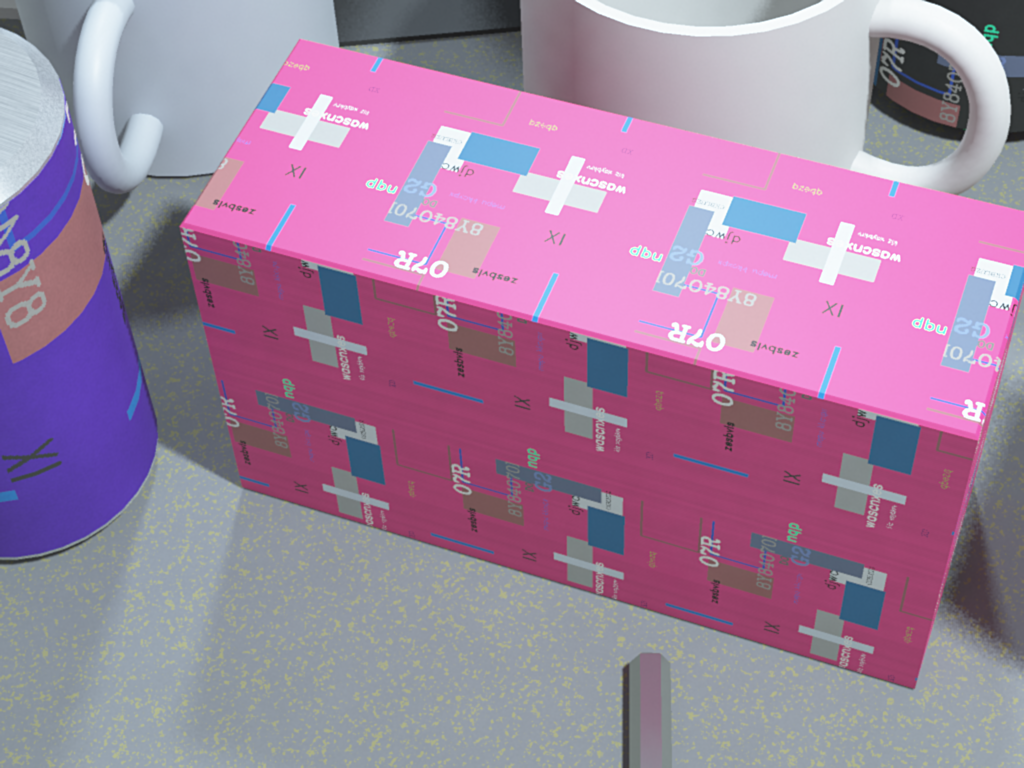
The mug located at [166, 75] or the box located at [607, 350]: which one is nearer the camera?
Answer: The box
The spot at pixel [894, 663] or the spot at pixel [944, 86]: which one is nearer the camera?
Answer: The spot at pixel [894, 663]
The spot at pixel [186, 105] or the spot at pixel [837, 371]: which one is nearer the camera?
Answer: The spot at pixel [837, 371]
